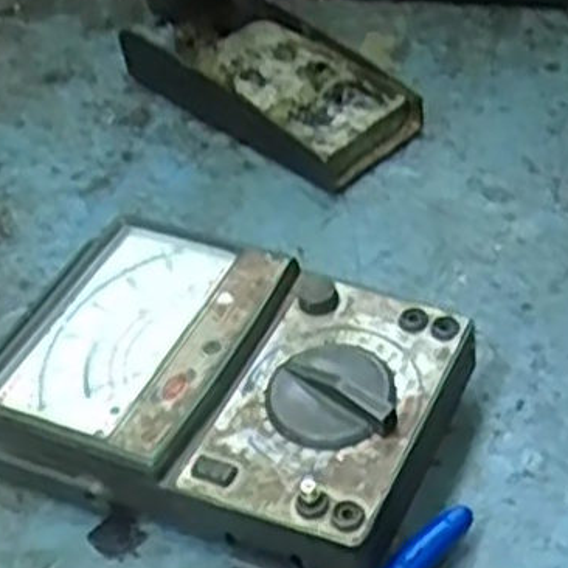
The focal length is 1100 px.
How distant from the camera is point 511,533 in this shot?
39.3 cm

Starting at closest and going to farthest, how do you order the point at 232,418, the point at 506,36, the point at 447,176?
1. the point at 232,418
2. the point at 447,176
3. the point at 506,36

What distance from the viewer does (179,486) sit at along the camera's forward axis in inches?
15.08

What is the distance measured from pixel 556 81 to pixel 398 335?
0.231 metres

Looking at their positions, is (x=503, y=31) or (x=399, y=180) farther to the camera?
(x=503, y=31)

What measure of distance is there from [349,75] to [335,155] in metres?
0.064

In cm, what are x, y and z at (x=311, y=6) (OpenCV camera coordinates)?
(1.6, -16.2, 64.5)

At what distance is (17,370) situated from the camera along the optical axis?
1.417ft

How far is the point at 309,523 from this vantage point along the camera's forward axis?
36.3 cm

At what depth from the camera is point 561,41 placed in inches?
23.63

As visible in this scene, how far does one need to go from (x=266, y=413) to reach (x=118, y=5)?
0.380 metres

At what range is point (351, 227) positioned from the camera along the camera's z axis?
52.0cm

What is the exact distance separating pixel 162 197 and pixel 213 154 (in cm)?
3.7

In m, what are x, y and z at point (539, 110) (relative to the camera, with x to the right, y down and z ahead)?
(0.132, -0.089, 0.562)

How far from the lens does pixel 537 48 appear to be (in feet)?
1.967

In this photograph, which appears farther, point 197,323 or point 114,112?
point 114,112

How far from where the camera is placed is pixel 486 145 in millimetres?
550

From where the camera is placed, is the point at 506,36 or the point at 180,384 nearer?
the point at 180,384

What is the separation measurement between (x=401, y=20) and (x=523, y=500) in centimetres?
32.7

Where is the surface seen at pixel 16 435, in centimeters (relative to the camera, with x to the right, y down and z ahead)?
(-9.8, 5.6, 41.1)

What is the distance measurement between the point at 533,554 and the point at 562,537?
0.040 ft

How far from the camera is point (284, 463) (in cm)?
38.2

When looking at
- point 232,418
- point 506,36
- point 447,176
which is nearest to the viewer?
point 232,418
